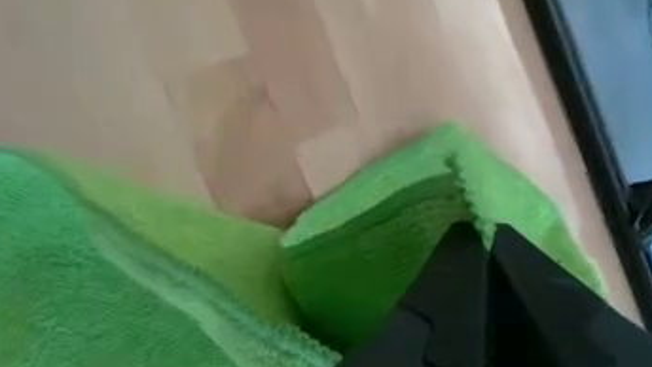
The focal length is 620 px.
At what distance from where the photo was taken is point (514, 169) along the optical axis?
39.7 centimetres

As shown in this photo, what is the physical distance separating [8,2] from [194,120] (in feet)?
0.259

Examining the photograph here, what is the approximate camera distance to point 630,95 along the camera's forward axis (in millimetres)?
2306

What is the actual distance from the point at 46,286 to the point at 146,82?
0.290 ft

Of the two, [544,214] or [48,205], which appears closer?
[48,205]

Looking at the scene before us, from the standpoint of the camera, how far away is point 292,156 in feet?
0.995

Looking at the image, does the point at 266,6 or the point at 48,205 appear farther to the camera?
the point at 266,6

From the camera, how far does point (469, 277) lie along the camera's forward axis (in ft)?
0.258

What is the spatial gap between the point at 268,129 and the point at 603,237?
0.295m

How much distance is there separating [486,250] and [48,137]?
20.1 cm

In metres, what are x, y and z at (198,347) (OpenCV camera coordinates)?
(-0.048, 0.063, 0.252)

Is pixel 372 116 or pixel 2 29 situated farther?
pixel 372 116

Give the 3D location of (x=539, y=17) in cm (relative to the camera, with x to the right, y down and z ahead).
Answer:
(16.0, -12.5, 43.9)

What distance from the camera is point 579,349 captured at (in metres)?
0.062

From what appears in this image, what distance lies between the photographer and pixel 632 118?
2288mm

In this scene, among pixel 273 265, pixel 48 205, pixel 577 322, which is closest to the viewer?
pixel 577 322

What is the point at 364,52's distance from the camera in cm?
34.1

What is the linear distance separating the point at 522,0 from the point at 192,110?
28.1 cm

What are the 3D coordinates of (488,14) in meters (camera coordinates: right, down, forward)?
(0.113, -0.118, 0.412)

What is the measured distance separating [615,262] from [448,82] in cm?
21.1

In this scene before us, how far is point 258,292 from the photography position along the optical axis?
0.267 m

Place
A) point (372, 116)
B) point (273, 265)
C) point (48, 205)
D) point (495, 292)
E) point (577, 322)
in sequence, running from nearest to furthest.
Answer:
1. point (577, 322)
2. point (495, 292)
3. point (48, 205)
4. point (273, 265)
5. point (372, 116)

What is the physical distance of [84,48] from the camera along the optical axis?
257 mm
